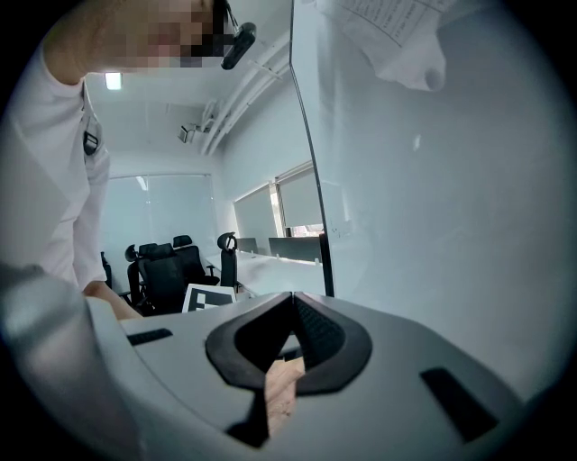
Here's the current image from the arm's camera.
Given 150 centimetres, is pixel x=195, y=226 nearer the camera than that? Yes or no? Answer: No
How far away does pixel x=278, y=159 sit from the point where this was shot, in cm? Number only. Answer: 152.0
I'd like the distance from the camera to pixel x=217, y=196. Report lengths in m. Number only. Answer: 2.394
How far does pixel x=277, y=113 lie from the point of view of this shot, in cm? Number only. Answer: 134.5
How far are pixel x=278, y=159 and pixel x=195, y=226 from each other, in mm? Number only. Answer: 1808
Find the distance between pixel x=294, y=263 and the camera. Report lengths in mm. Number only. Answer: 1339
